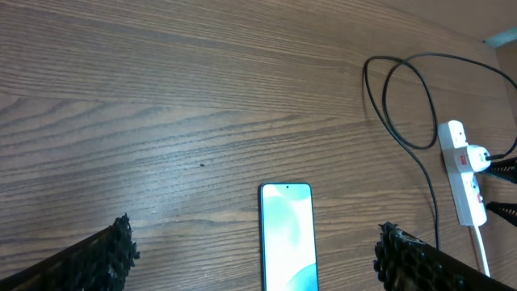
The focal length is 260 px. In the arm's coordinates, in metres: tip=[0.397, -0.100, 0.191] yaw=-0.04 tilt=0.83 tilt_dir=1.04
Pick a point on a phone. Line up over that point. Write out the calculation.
Phone: pixel (287, 234)
Spot straight below the gripper: (166, 222)
Error right in the picture ≈ 0.142 m
Error up in the picture ≈ -0.013 m
Picture right, in the arm's axes = (cos(yaw), sin(yaw)) = (cos(-0.04), sin(-0.04)) = (0.999, -0.040)
Picture up, in the arm's axes = (-sin(yaw), cos(yaw)) = (0.040, 0.999)
Move = error right * picture right + error up * picture up = 0.142 * (0.999, -0.040) + (-0.013) * (0.040, 0.999) = (0.141, -0.019) m
Goal = tip + move = (0.397, -0.100) + (0.141, -0.019) = (0.538, -0.119) m
Distance to move = sqrt(0.141^2 + (-0.019)^2) = 0.142 m
Lined up before the move (within 0.02 m)? 0.142 >= 0.02, so no
